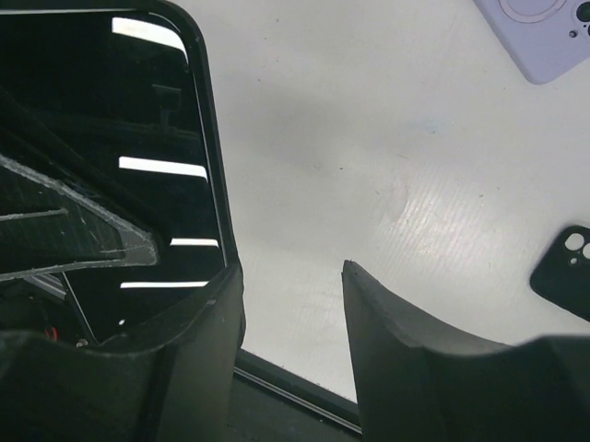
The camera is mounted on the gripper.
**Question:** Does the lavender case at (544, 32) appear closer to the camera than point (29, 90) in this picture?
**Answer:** no

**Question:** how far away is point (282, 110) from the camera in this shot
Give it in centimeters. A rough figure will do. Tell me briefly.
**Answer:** The estimated depth of point (282, 110) from the camera is 37cm.

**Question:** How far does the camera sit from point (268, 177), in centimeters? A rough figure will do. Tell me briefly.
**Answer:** Point (268, 177) lies at roughly 39cm from the camera.

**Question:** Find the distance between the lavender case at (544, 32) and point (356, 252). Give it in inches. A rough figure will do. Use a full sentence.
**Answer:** In the real scene, the lavender case at (544, 32) and point (356, 252) are separated by 10in, point to point.

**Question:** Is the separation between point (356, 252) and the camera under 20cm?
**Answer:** no

